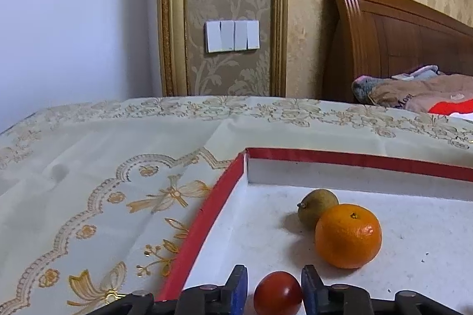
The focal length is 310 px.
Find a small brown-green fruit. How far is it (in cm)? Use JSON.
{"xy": [317, 203], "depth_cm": 21.9}
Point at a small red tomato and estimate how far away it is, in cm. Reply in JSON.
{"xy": [277, 297], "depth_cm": 14.0}
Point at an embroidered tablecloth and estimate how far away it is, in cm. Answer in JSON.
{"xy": [71, 188], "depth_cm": 27.3}
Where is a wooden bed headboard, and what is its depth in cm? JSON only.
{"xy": [397, 48], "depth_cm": 120.6}
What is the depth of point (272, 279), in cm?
14.6
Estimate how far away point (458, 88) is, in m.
1.217
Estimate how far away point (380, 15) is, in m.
1.097
